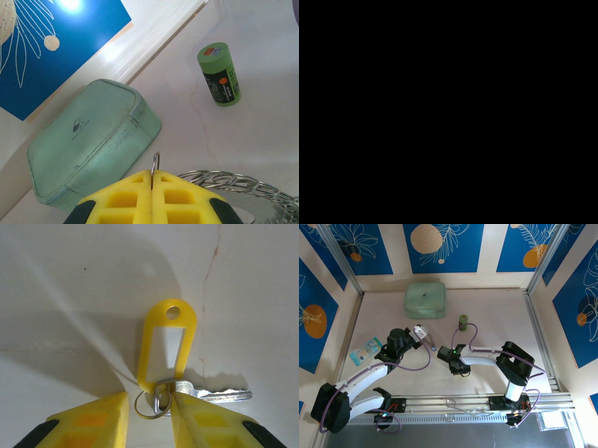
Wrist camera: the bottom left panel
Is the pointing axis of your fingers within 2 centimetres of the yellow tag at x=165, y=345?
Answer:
No.
